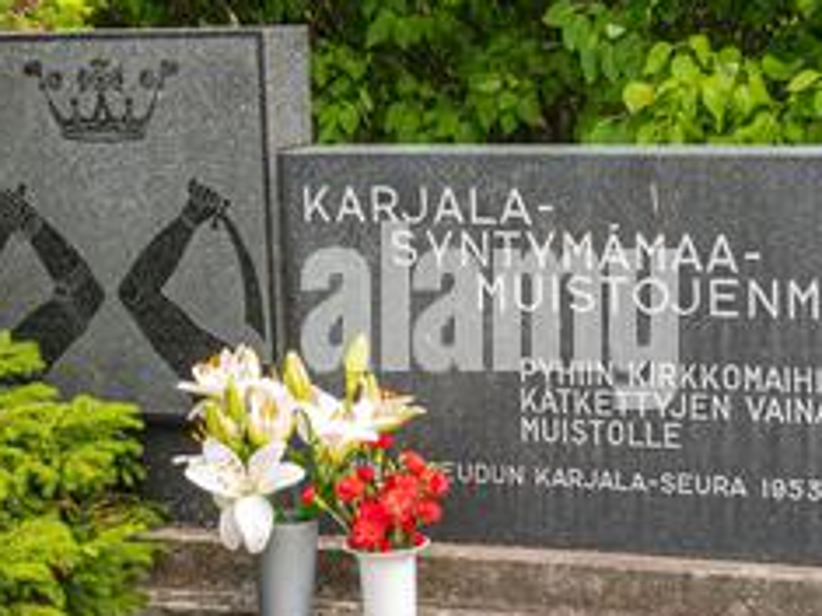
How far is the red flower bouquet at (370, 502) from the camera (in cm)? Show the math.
Edges: (344, 540), (447, 472)
Physical size ≈ 28.9 cm
Size in pixels = sqrt((447 - 344)^2 + (540 - 472)^2) = 123 px
Focal length ≈ 2410 px
Distance from the camera = focal length * physical size / size in pixels = 2410 * 28.9 / 123 = 566.3 cm
